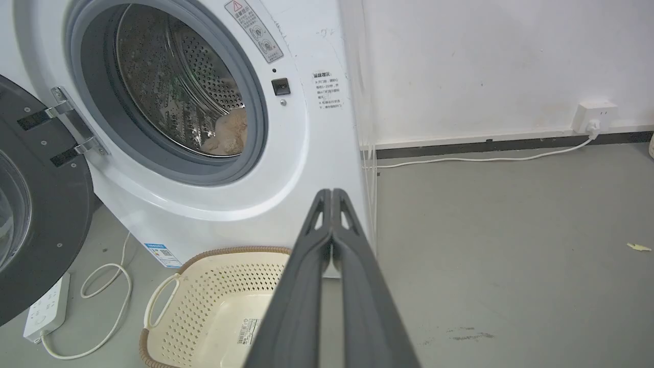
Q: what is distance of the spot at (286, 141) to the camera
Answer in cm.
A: 40.2 cm
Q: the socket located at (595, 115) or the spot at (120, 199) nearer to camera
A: the spot at (120, 199)
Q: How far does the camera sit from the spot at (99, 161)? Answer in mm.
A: 502 mm
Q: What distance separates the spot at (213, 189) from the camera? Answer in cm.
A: 50.7 cm
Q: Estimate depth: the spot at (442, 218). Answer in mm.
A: 714 mm
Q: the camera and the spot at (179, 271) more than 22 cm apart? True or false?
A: true
